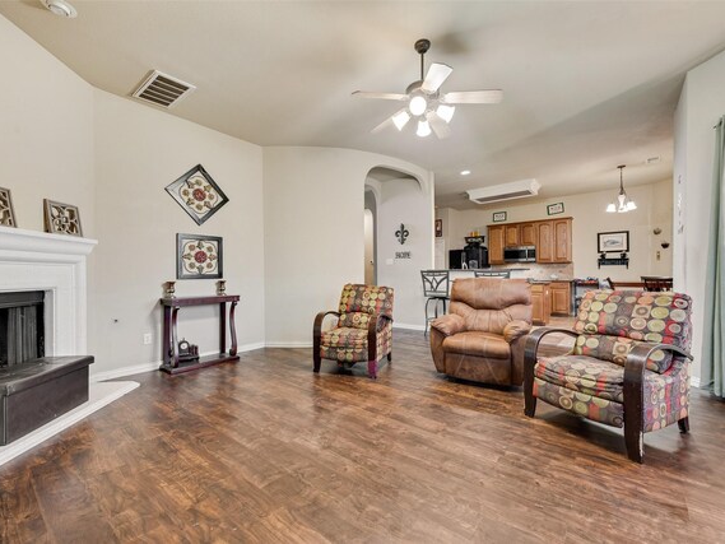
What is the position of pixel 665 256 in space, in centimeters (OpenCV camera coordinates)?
(603, -31, 647)

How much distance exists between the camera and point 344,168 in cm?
483

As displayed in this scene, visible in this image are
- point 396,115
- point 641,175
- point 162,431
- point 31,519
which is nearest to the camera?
point 31,519

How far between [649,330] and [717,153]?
1766 mm

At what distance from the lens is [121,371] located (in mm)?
3322

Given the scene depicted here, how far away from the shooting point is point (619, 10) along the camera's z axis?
2.25 meters

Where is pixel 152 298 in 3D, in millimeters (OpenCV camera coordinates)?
(-2325, 294, 3578)

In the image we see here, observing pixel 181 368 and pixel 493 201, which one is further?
pixel 493 201

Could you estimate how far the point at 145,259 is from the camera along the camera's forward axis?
139 inches

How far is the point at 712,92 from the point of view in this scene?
2799mm

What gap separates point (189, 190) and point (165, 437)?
2827 mm

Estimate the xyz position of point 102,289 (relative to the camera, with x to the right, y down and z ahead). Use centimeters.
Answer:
(-259, 18, 322)

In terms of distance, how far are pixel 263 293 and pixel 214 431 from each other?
266 cm

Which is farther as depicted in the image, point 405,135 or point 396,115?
point 405,135

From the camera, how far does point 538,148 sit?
4709 millimetres

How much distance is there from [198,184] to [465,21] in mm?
3278

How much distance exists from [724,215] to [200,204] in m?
5.06

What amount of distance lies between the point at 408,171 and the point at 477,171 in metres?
1.32

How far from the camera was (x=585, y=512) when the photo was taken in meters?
1.42

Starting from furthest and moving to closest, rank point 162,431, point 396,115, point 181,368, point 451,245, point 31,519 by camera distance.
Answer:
point 451,245 > point 181,368 > point 396,115 > point 162,431 > point 31,519

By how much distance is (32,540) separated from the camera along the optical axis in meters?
1.29

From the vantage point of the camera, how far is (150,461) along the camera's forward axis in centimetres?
182
